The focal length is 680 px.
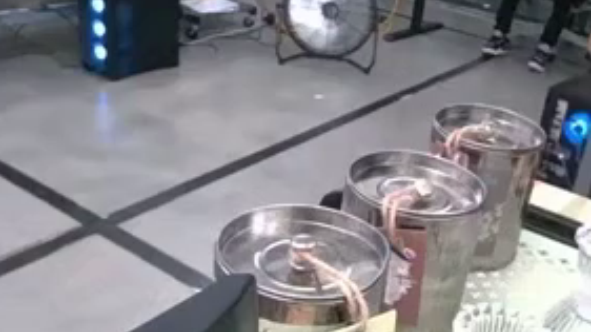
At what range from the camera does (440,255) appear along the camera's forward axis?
324 millimetres

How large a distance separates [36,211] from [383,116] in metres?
1.746

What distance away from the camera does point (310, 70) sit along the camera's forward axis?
13.514 ft

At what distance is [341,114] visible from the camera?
138.94 inches

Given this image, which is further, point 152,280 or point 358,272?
point 152,280

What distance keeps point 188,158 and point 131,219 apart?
0.547 metres

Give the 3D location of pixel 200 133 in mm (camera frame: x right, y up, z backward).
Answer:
(-419, 146, -3199)

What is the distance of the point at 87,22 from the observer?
3.732 m

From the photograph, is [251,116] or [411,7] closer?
[251,116]

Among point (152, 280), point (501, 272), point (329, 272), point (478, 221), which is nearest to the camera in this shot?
point (329, 272)

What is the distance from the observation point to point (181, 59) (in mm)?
4150

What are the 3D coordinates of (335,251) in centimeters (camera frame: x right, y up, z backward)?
(1.7, -3.5, -28.1)

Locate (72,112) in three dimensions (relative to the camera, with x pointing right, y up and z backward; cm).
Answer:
(-101.7, 24.5, -331.5)

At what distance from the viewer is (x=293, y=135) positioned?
10.610 ft

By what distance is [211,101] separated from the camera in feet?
11.690

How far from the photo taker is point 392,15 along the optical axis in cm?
516.4

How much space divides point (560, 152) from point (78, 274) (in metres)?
1.533

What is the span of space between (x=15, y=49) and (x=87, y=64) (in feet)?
1.549

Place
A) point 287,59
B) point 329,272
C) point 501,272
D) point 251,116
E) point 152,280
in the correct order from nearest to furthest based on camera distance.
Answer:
1. point 329,272
2. point 501,272
3. point 152,280
4. point 251,116
5. point 287,59

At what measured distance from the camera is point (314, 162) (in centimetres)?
298.0

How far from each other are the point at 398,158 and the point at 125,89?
11.286 feet

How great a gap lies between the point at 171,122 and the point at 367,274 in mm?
3104
